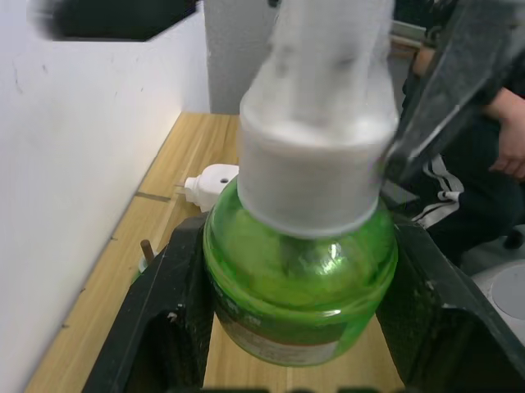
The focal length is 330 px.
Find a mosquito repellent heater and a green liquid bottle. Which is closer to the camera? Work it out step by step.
Mosquito repellent heater: pixel (215, 182), depth ≈ 35.7 cm
Green liquid bottle: pixel (299, 279), depth ≈ 5.8 cm
Comparison: 5.8 < 35.7
Closer: green liquid bottle
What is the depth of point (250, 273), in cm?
6.0
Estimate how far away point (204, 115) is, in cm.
58.1
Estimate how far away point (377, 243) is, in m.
0.063
